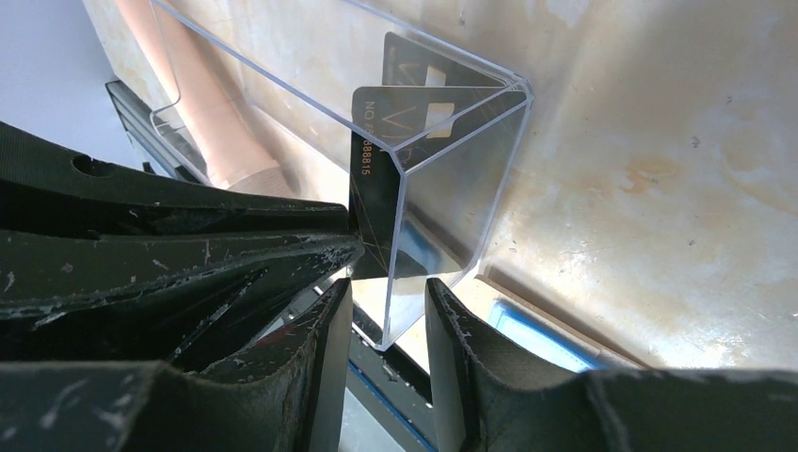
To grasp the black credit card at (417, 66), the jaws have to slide right.
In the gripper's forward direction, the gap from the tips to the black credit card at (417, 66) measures 7 centimeters.
